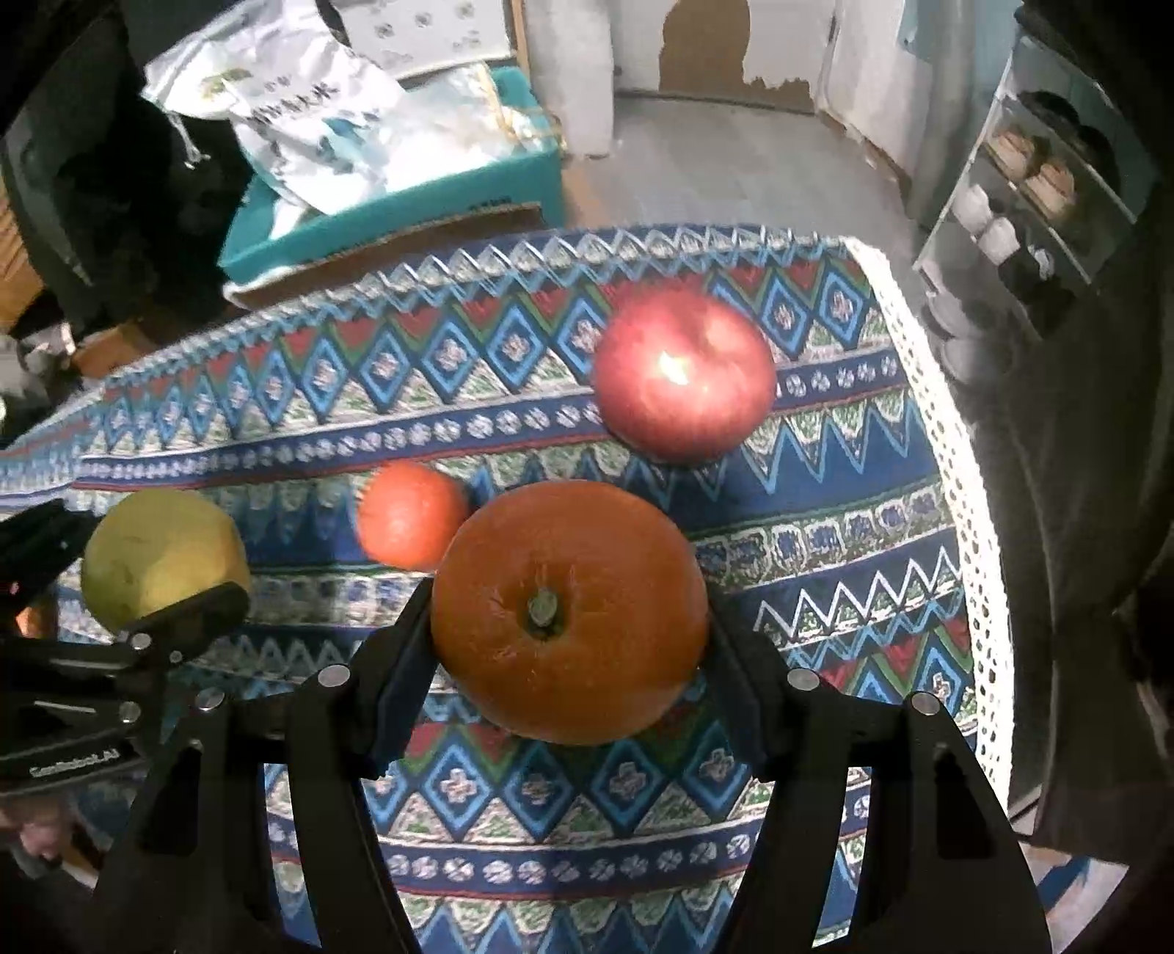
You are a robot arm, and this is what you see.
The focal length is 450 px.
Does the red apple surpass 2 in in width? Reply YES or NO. YES
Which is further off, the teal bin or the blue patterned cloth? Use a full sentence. Given the teal bin and the blue patterned cloth, the farther one from the lens is the teal bin.
